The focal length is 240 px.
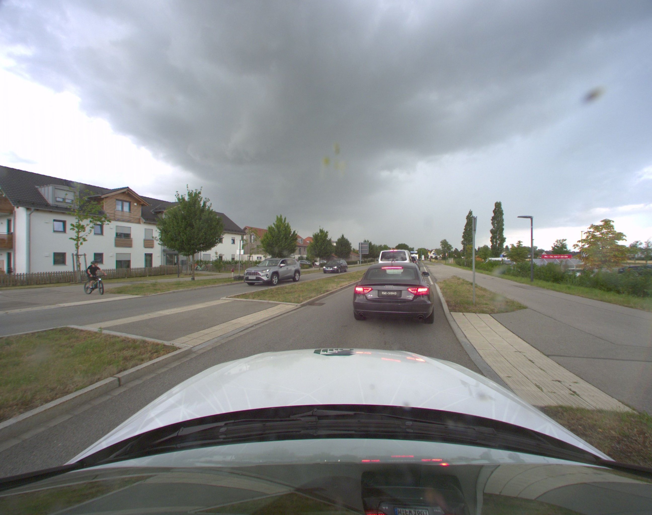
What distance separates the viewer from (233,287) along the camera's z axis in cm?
1380

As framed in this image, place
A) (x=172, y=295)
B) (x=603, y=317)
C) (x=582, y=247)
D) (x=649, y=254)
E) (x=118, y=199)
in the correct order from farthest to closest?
(x=649, y=254)
(x=118, y=199)
(x=582, y=247)
(x=172, y=295)
(x=603, y=317)

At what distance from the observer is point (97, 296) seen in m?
11.2

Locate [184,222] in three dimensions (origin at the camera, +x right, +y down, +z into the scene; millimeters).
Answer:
(-10269, -2350, 17084)

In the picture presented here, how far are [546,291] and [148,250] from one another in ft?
118

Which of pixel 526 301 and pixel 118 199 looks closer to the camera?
pixel 526 301

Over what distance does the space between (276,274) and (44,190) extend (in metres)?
24.8

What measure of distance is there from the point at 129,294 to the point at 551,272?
27490 mm

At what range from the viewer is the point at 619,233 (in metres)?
16.4

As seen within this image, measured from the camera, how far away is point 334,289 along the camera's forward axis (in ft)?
37.4

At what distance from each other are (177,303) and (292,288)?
4.78 m

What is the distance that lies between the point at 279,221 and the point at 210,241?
1210 cm

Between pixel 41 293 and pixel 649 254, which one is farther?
pixel 649 254

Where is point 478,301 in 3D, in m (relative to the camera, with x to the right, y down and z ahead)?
(4.58, 1.40, 7.56)

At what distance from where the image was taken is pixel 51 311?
7642 millimetres

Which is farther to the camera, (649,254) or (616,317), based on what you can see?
(649,254)

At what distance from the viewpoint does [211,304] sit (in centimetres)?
822

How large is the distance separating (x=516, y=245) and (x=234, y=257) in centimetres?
4171

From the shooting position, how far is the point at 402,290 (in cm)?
498

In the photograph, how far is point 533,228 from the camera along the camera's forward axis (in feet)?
47.8

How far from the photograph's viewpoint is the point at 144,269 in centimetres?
2476

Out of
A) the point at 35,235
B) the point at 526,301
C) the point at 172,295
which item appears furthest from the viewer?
the point at 35,235

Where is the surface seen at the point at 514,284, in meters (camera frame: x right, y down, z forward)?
(10.45, 1.59, 13.87)
